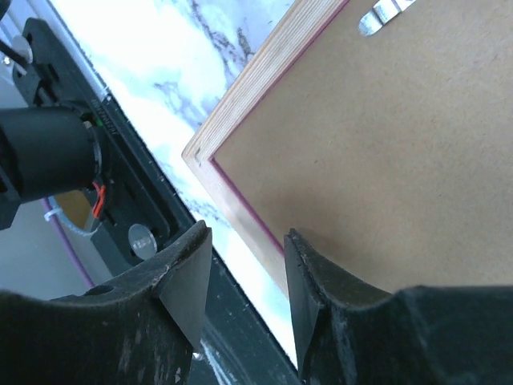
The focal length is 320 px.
side offset from the fingertips to the small metal clip = 5.2 cm to the right
the small metal clip depth estimate = 11.9 cm
remaining stroke from the fingertips to the brown backing board at [374, 150] = 2.1 cm
the brown backing board at [374, 150] L/R of the fingertips = right
